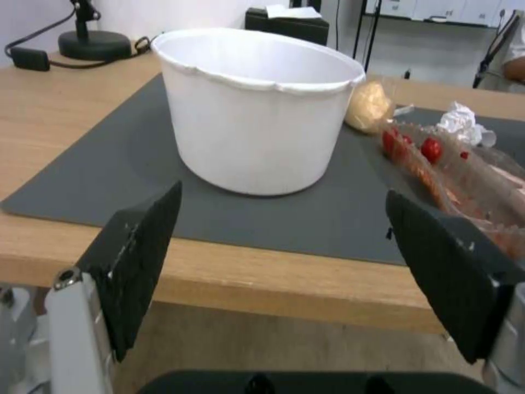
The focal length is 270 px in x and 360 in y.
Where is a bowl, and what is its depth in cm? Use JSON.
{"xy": [257, 109], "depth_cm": 22.0}
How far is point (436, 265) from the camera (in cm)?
9.3
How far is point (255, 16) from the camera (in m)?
0.610
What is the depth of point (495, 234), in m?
0.230
